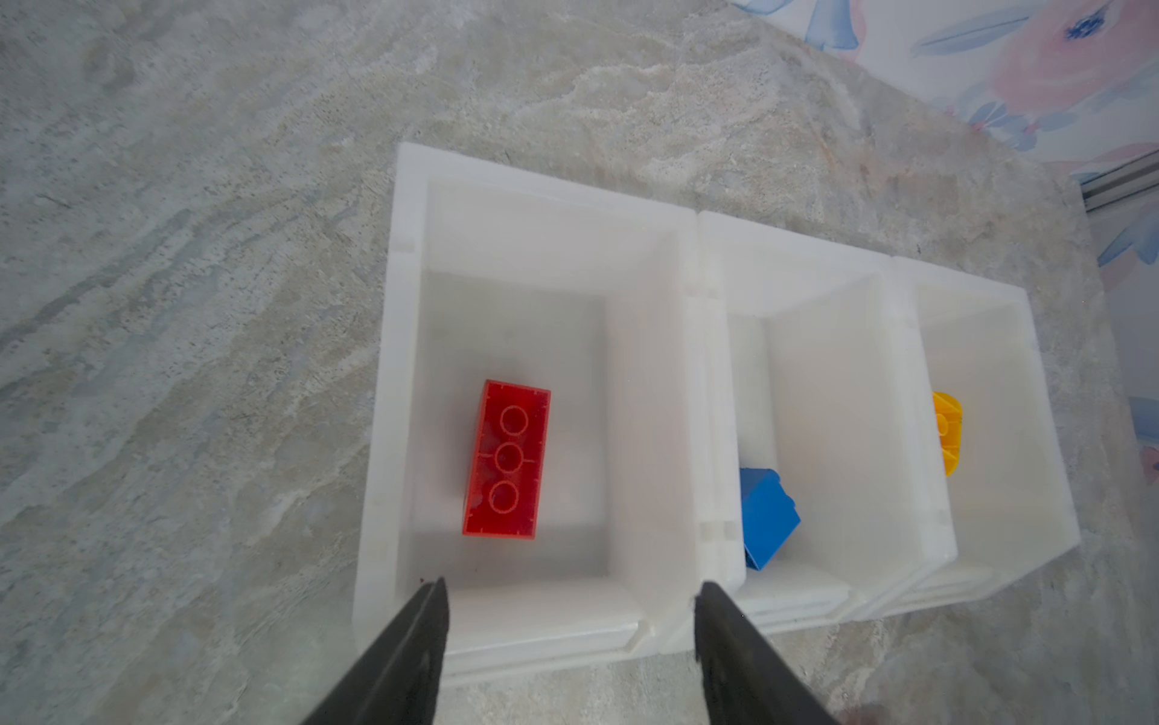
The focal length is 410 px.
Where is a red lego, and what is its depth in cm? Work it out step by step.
Pixel: (501, 507)
Opposite edges: (473, 457), (542, 465)
Apparent span = sqrt((542 - 473)**2 + (465 - 457)**2) = 69 px
Physical span ~ 3.2 cm
Depth = focal length * physical span / apparent span = 410 * 3.2 / 69 = 19.0 cm
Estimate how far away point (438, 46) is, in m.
0.24
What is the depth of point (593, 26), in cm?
28.1
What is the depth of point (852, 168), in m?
0.35
